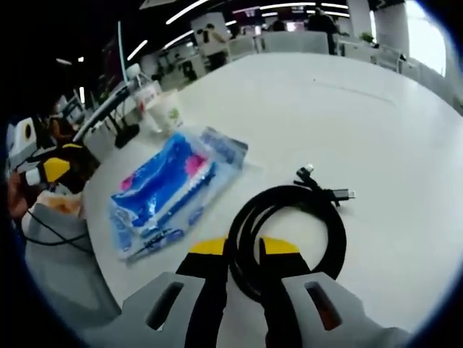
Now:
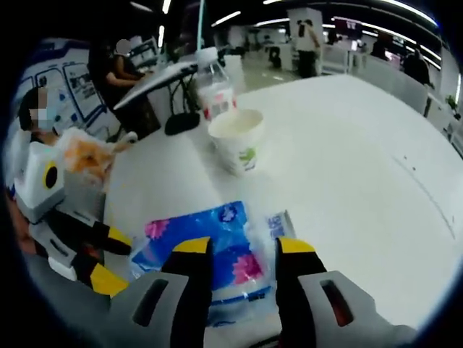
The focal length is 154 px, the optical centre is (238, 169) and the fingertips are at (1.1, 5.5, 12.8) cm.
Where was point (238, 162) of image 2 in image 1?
[170, 121]
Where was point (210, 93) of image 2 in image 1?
[141, 92]
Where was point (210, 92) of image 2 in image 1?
[141, 92]
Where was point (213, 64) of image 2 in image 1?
[138, 73]
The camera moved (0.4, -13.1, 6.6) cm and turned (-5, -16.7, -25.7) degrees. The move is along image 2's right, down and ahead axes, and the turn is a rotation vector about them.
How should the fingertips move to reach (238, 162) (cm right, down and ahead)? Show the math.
Same point in image 1: (170, 121)
Lens distortion: too large to triangulate
Estimated depth ≈ 19.8 cm
Right of the camera = (x - centre x) * depth / focal length = (238 - 238) * 19.8 / 154 = 0.0 cm
Down from the camera = (y - centre y) * depth / focal length = (162 - 169) * 19.8 / 154 = -0.9 cm
Offset = (right, down, depth) - fingertips = (0.0, -0.9, 19.8) - (1.1, 5.5, 12.8) = (-1.1, -6.4, 7.0) cm
If I closed now, would that point be between the fingertips? no
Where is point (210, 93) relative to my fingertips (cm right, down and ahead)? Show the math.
Same point in image 1: (141, 92)
Lens distortion: too large to triangulate
Estimated depth ≈ 19.5 cm
Right of the camera ≈ -4.0 cm
Down from the camera ≈ -10.7 cm
Offset = (right, down, depth) - fingertips = (-4.0, -10.7, 19.5) - (1.1, 5.5, 12.8) = (-5.1, -16.2, 6.7) cm
If I closed now, would that point be between the fingertips? no
